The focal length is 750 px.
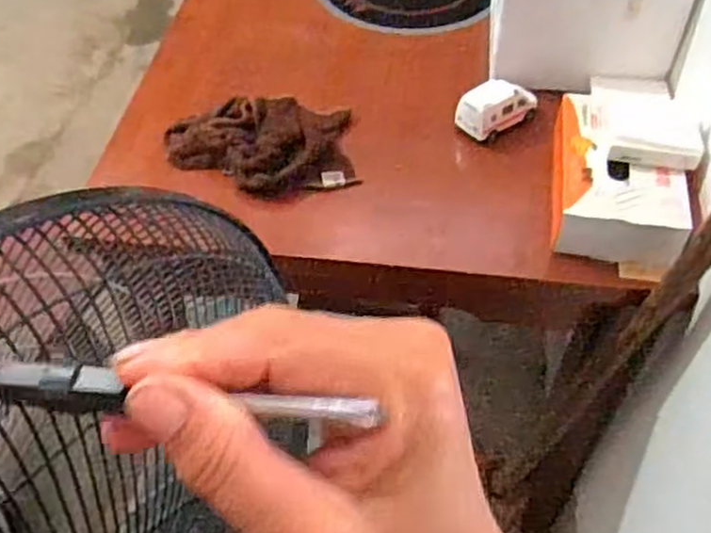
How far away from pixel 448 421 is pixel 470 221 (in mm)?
719

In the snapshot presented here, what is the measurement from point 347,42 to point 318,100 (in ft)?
0.410

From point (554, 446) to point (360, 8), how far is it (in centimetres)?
71.4

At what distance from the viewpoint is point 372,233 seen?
0.898 metres

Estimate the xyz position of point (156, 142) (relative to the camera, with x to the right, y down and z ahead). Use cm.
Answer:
(-25.7, -16.1, 95.8)

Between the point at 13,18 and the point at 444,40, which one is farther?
the point at 13,18

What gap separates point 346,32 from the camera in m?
1.100

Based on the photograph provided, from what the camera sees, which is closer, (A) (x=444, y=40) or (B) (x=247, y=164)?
(B) (x=247, y=164)

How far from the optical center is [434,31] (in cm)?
111.6

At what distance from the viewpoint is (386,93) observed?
1.041 meters

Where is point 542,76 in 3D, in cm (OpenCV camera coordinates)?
(24.5, -24.8, 97.2)

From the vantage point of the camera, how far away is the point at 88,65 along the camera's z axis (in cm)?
231.3

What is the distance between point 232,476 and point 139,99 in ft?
2.995

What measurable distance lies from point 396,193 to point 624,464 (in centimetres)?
45.0

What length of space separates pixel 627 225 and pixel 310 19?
0.580 metres

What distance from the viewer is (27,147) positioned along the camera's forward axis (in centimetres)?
209.0

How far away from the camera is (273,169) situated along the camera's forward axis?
89.6 centimetres

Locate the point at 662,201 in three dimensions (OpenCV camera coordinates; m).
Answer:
(0.325, -0.070, 0.798)

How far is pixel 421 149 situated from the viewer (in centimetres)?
98.5

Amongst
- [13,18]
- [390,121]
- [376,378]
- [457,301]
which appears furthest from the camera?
[13,18]

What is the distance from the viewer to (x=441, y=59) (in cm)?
108.6

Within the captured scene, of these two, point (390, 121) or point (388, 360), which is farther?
point (390, 121)

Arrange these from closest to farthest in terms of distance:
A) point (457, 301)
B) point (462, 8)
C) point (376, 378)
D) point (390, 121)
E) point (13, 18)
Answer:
point (376, 378)
point (457, 301)
point (390, 121)
point (462, 8)
point (13, 18)
